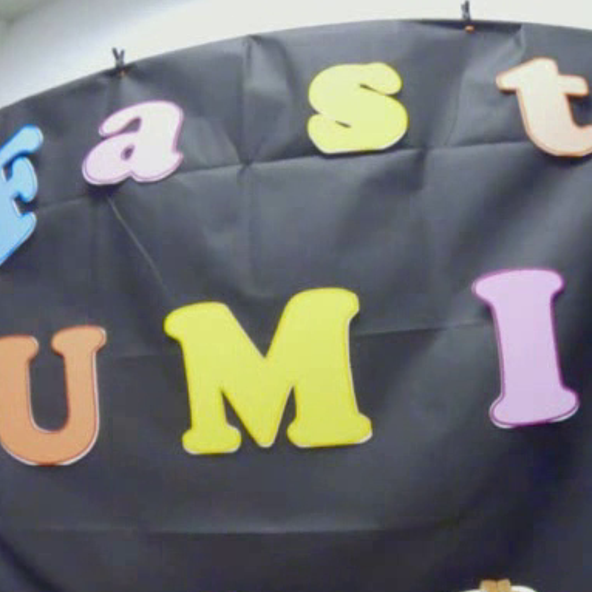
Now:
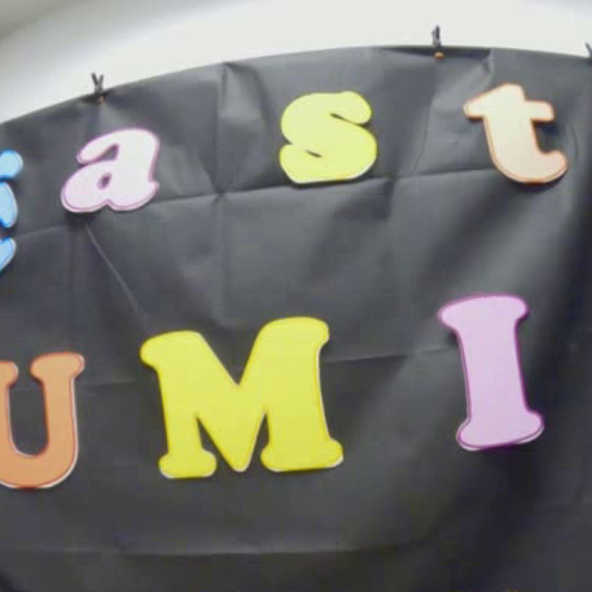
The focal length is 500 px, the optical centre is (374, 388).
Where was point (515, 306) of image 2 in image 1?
[551, 281]
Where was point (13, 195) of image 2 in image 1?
[33, 169]
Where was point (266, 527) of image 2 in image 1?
[292, 505]
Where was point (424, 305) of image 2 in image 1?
[457, 277]
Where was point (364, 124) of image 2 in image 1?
[394, 95]
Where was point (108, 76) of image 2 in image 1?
[130, 51]
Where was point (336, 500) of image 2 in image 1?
[364, 477]
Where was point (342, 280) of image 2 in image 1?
[373, 251]
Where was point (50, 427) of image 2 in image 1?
[71, 402]
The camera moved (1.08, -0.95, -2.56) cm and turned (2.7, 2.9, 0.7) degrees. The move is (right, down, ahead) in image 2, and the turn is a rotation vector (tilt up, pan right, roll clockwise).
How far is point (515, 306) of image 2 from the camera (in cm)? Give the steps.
Match in image 1: (551, 281)
Lens distortion: too large to triangulate
Depth by eye ~ 85.7 cm
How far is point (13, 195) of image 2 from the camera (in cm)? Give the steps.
Match in image 1: (33, 169)
Lens distortion: too large to triangulate
Depth by eye ~ 80.5 cm
